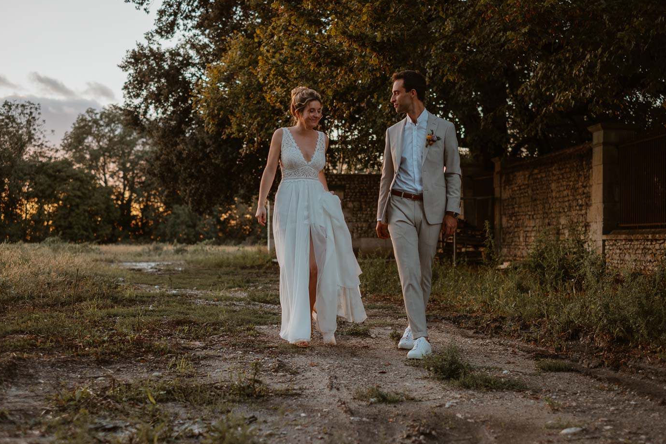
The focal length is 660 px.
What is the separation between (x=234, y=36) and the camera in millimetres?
18321

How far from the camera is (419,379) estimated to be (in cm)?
444

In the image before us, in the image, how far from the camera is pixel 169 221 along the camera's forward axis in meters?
54.4

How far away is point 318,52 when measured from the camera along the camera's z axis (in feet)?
38.6

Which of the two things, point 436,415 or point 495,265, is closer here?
point 436,415

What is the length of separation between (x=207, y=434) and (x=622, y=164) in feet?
36.3

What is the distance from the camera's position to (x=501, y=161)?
17526 millimetres

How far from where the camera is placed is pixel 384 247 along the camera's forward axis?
23220 mm

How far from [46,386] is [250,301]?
555 centimetres

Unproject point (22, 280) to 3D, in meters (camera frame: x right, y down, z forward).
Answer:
(-4.61, 0.87, 9.89)

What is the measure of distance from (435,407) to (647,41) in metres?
8.12

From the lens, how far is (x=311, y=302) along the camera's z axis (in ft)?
20.2

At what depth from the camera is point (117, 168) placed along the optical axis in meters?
56.8

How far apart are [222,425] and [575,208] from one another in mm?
12199

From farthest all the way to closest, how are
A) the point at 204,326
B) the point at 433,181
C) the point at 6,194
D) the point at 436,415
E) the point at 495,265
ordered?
the point at 6,194 > the point at 495,265 > the point at 204,326 > the point at 433,181 > the point at 436,415

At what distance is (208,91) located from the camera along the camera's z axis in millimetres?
16987

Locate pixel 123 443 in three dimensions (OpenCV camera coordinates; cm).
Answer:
(-91, 97, 290)

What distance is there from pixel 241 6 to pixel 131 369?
662 inches

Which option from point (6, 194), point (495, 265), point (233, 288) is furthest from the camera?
point (6, 194)

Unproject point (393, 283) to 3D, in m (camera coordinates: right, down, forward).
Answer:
(1.08, 1.10, 11.74)

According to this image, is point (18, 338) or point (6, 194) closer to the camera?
point (18, 338)

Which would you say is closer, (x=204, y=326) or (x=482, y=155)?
(x=204, y=326)

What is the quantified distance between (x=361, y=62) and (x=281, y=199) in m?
5.94
